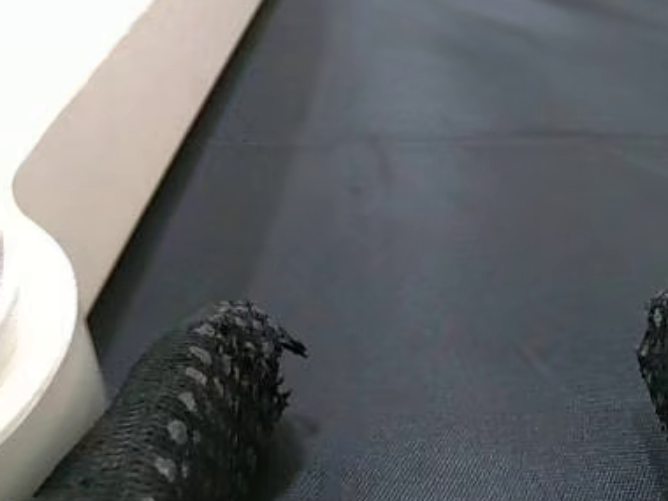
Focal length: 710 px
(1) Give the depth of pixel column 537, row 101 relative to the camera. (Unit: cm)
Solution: Roughly 21.7cm.
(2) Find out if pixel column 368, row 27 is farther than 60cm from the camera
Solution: No.
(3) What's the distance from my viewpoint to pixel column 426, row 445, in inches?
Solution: 4.6in from the camera.
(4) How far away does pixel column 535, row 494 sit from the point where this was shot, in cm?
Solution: Close to 10.7cm.
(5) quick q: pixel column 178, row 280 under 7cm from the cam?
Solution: No.
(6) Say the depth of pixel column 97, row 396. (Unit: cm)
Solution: Looks like 8.0cm.
